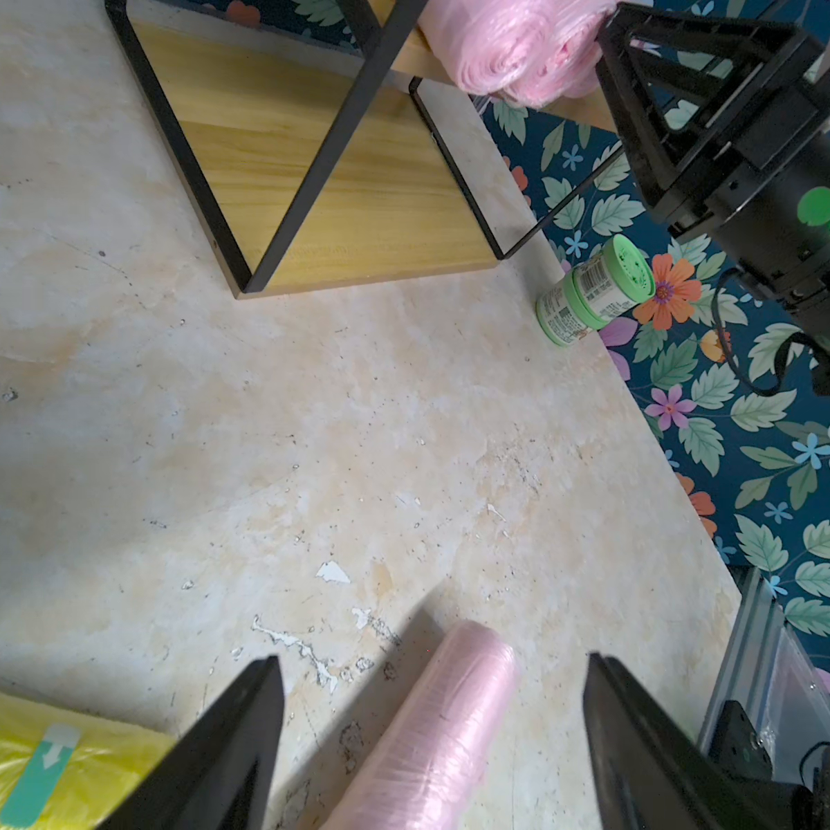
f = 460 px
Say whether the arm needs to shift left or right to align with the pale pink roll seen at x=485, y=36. right
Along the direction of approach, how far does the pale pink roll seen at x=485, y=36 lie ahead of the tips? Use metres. 0.157 metres
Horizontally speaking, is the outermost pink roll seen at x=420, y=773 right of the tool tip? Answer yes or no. no
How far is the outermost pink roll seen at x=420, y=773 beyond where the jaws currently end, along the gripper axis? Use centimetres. 6.2 centimetres
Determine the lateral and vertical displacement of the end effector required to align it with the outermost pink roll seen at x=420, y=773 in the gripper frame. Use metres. left by 0.010 metres, then down by 0.150 metres
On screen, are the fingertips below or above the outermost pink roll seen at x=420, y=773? above
